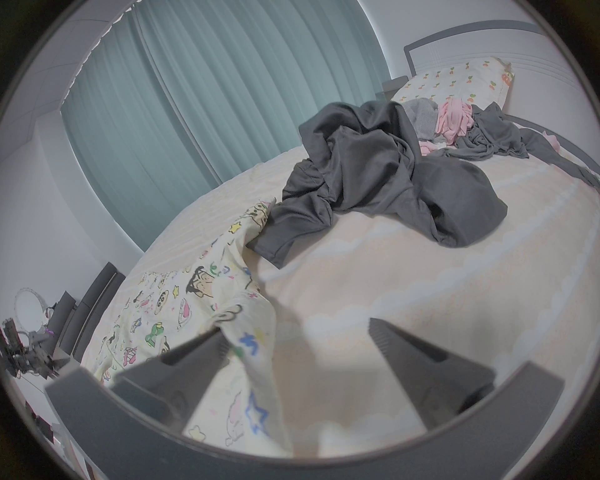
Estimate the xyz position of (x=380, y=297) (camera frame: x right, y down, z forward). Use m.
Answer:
(0.062, 0.044, 0.113)

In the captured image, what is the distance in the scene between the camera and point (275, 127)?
1.089 metres

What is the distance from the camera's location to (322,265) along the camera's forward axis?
0.160m

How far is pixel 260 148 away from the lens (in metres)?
1.177

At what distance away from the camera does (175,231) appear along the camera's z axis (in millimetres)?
661

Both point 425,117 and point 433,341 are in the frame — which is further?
point 425,117

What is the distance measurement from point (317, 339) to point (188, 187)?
1704mm

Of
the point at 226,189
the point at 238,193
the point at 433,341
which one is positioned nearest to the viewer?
the point at 433,341

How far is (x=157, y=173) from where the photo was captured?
117.6 cm

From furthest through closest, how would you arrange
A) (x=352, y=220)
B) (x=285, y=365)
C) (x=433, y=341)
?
(x=352, y=220), (x=285, y=365), (x=433, y=341)

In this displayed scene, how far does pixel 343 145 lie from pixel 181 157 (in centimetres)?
159.0

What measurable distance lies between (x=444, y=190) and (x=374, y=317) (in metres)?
0.125

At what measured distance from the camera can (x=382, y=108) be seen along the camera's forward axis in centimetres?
15.3

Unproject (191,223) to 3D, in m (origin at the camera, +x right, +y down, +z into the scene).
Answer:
(-0.448, -0.070, 0.593)

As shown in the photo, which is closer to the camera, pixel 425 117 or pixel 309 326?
pixel 309 326

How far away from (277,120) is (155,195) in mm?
1433

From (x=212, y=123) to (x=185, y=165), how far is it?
0.451 meters

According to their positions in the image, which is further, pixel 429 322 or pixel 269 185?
pixel 269 185

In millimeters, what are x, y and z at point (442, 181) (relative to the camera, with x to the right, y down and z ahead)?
(130, -54, 112)

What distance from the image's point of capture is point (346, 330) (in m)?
0.106

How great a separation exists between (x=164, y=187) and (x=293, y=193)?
68.27 inches

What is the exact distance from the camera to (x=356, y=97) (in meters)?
1.018

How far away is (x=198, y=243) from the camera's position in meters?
0.369
